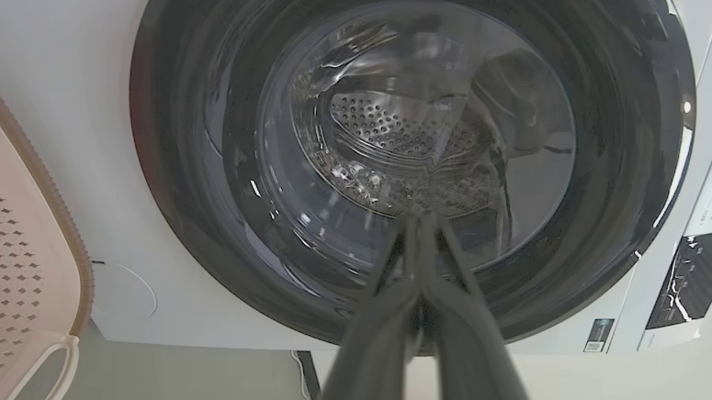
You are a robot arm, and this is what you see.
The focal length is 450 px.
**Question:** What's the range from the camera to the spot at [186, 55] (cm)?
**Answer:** 36.2 centimetres

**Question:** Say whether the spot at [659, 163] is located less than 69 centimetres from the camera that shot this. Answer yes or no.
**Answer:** yes

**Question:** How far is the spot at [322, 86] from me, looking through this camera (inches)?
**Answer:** 15.7 inches

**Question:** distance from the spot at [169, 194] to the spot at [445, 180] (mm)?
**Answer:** 260 millimetres

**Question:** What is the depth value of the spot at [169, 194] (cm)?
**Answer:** 43.4 centimetres

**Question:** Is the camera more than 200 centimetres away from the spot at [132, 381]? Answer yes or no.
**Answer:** no

